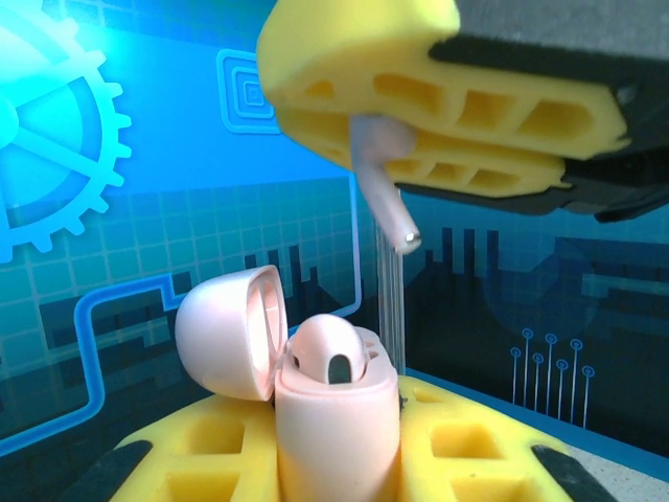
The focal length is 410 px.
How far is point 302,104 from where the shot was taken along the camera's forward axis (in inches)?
2.88

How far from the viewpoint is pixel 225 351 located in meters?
0.07

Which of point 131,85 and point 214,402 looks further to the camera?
point 131,85

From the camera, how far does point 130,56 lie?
0.48 m

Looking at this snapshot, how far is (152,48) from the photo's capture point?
49.9 centimetres

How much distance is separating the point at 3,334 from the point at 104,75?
0.994 feet

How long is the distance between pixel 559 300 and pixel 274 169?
1.607 ft

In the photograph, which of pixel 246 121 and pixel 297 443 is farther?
pixel 246 121

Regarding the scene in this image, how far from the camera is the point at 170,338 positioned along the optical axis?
54.6cm

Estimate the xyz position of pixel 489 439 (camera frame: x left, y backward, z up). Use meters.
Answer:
(-0.027, -0.071, -0.033)

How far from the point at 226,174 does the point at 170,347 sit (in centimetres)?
25.2

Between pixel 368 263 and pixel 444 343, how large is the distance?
0.712ft

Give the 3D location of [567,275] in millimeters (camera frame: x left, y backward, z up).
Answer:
(-354, -615, -38)

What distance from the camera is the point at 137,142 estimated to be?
1.631 feet

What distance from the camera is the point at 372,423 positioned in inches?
2.59

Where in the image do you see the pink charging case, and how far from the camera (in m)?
(336, 417), 0.065 m

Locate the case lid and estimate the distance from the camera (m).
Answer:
(230, 333), 0.074 m

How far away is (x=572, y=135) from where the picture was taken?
0.211ft

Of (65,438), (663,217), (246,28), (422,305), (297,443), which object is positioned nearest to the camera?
(297,443)
